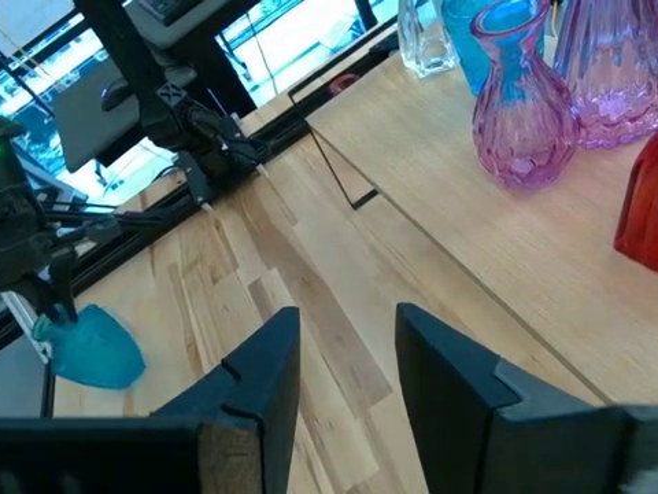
As pictured, are the gripper fingers to the right or the left of the tall pink vase at 616,50?
left
To avoid the tall pink vase at 616,50, does the gripper need to move down or up in the image?
down
Assess: does a 98 mm forward motion of the gripper take the fingertips past the tall pink vase at 616,50?
nope
